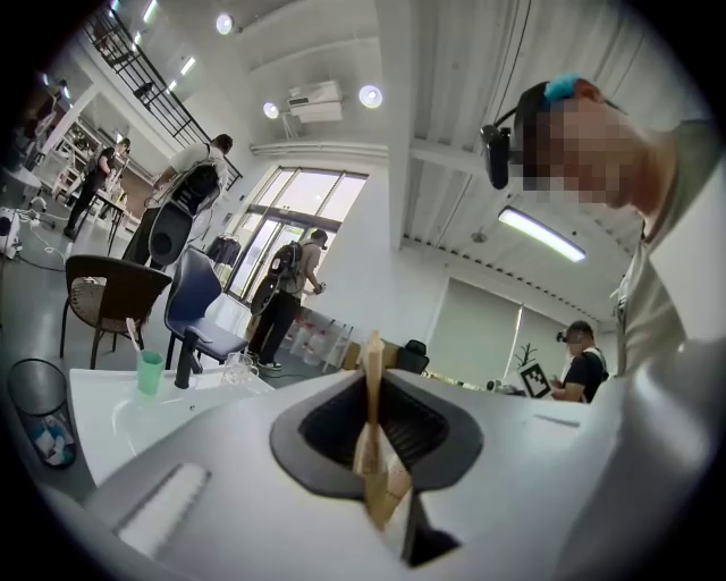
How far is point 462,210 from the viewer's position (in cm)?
193.2

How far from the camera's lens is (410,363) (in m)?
2.546

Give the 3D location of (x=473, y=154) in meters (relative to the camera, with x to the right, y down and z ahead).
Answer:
(0.996, -1.243, 1.198)

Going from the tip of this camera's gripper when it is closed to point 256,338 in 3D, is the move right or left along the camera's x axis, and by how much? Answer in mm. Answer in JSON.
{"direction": "left", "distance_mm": 1205}

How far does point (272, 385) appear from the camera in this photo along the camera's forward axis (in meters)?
1.312

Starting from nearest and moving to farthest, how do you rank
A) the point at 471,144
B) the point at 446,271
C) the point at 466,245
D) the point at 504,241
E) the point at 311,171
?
the point at 471,144
the point at 504,241
the point at 466,245
the point at 446,271
the point at 311,171

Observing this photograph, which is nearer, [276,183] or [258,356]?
[258,356]

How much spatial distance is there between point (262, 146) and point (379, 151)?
12.755 feet

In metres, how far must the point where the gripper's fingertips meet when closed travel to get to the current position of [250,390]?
0.613

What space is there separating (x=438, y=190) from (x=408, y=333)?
87.59 inches

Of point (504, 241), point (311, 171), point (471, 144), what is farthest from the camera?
point (311, 171)

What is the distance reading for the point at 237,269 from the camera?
372.2 cm

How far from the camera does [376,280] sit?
3126 millimetres

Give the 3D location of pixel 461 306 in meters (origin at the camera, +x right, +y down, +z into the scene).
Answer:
(1.745, 0.344, 2.920)

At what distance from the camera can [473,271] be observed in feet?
9.552

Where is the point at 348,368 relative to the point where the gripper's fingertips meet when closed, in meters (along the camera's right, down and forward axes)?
(-0.309, 1.316, 2.657)

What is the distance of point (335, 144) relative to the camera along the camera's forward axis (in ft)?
11.839

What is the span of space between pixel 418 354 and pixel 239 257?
4.597m

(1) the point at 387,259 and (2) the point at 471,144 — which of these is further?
(1) the point at 387,259

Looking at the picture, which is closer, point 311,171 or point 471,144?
point 471,144

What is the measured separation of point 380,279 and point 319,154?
4167 mm

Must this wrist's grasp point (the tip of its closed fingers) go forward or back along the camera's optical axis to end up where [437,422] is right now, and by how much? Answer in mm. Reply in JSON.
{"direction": "back", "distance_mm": 41}

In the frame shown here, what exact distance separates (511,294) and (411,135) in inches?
128.49

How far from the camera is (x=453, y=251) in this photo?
9.625 ft

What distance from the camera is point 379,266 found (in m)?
3.180

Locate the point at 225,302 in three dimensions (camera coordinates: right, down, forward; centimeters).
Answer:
(-292.5, 29.3, 296.2)

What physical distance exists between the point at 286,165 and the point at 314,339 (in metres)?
5.434
